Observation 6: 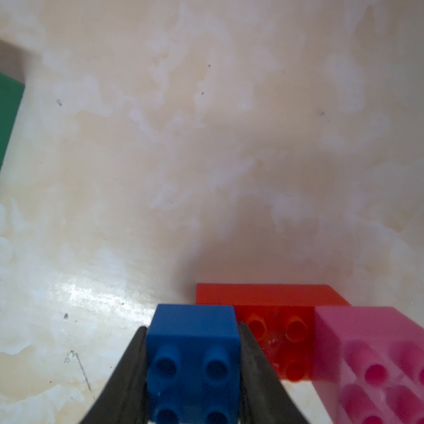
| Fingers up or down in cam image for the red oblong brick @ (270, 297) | up |
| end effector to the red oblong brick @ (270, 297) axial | 1.0 cm |
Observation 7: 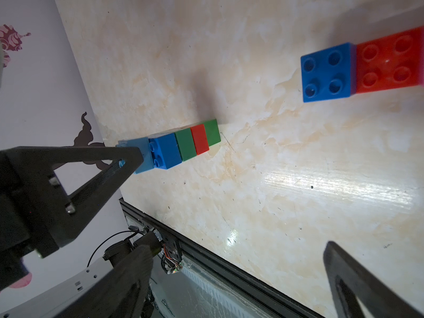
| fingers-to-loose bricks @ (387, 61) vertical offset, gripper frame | up by 8.6 cm |
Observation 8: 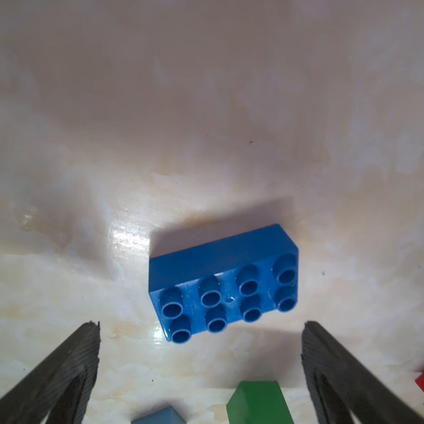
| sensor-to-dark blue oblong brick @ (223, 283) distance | 9.9 cm |
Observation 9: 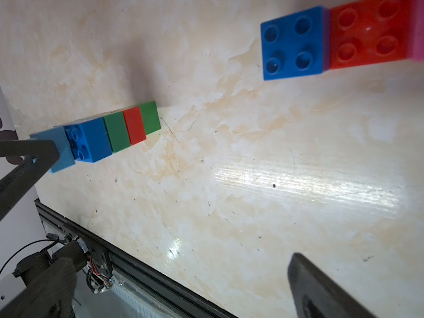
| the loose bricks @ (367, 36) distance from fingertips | 14.5 cm |
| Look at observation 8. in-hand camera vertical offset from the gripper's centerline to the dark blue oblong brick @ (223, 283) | up by 1.7 cm |
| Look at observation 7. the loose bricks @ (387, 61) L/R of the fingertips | right |
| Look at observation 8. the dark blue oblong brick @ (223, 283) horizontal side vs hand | right |
